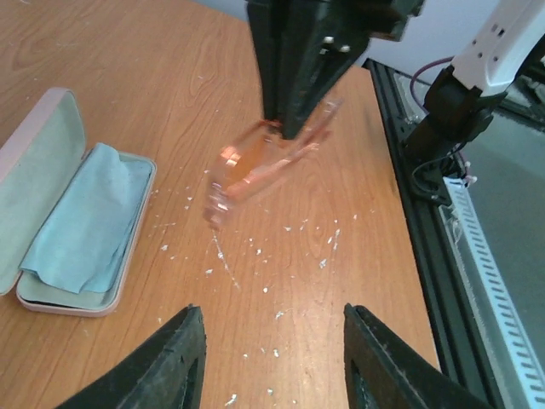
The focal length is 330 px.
lateral offset of the case at pixel (43,155) from the gripper fingers? A rough figure will do.
18cm left

Tell me whether the jaws would still fall short of the soft light-blue cloth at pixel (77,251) once pushed 26cm along their axis. Return a boolean.
false

How far to go forward till I'm level with the case at pixel (43,155)? A rough figure will do.
around 17cm

what sideways move puts the gripper in line with the soft light-blue cloth? A rough figure will do.
16cm left

